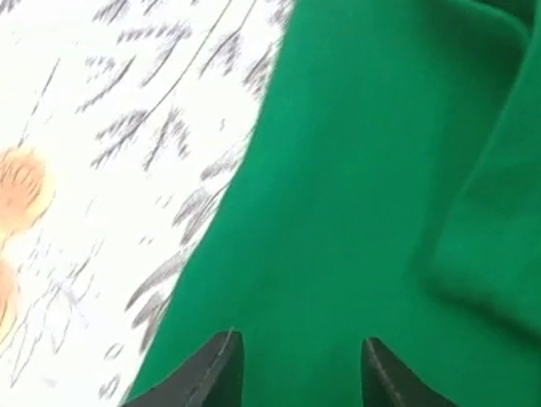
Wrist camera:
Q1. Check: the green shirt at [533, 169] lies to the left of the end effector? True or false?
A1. false

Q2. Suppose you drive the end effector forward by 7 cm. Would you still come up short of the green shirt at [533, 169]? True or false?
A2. false

